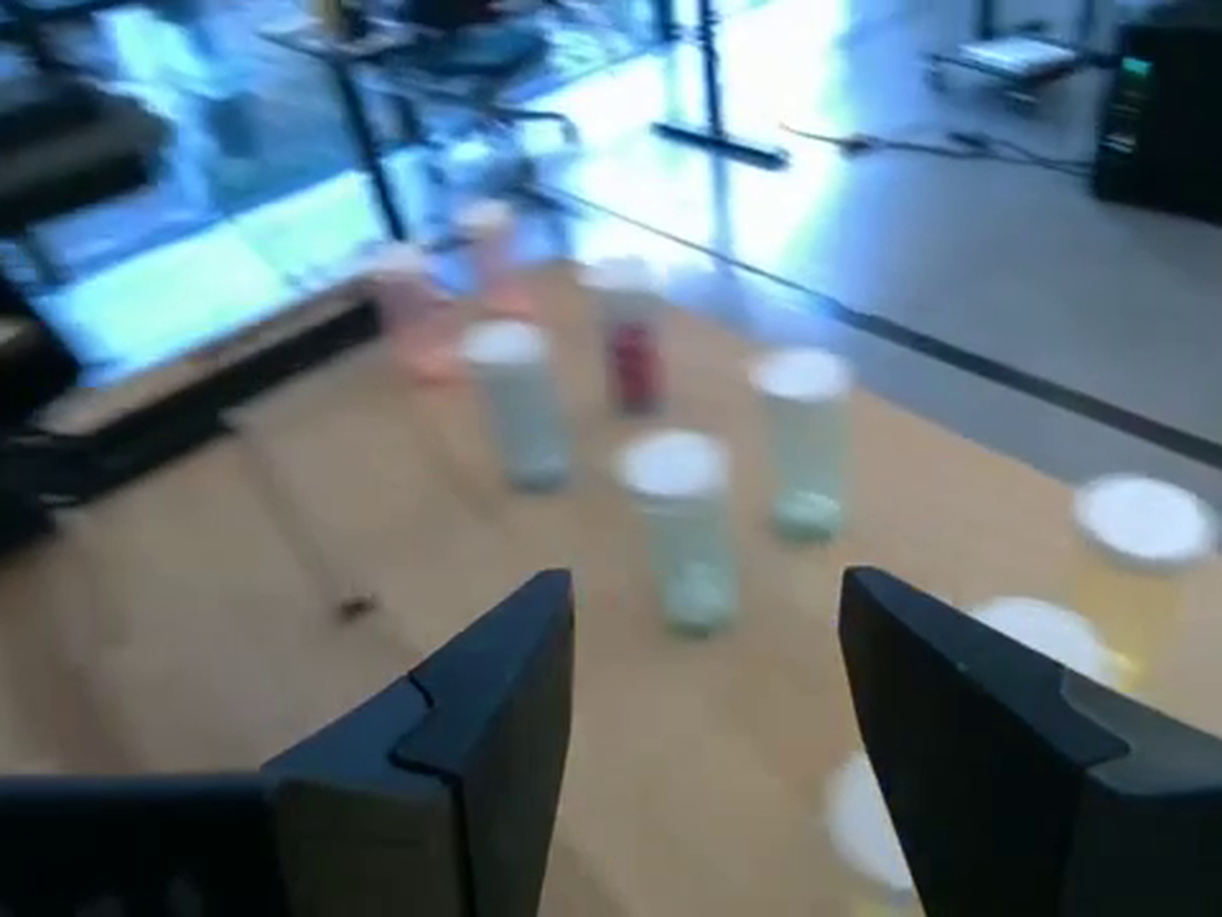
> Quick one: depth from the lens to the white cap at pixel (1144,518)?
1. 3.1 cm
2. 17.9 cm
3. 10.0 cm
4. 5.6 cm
2.
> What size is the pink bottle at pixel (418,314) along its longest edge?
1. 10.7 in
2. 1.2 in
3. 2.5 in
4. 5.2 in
3.
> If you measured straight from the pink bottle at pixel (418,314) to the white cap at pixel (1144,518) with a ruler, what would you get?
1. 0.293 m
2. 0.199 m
1.
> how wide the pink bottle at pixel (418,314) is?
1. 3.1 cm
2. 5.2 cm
1.
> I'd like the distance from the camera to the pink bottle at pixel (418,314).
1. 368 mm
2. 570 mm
1.
